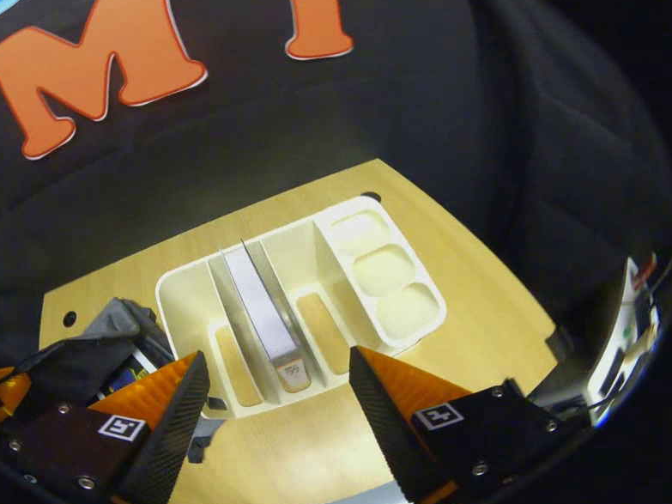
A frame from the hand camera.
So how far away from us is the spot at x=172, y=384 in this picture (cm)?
Roughly 9.3 centimetres
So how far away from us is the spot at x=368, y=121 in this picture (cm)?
Roughly 64.6 centimetres
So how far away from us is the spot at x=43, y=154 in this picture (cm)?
Roughly 23.7 centimetres
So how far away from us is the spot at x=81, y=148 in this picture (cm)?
Roughly 29.1 centimetres
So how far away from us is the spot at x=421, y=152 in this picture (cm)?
Roughly 86.3 centimetres
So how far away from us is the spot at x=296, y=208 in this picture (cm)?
Roughly 67.8 centimetres
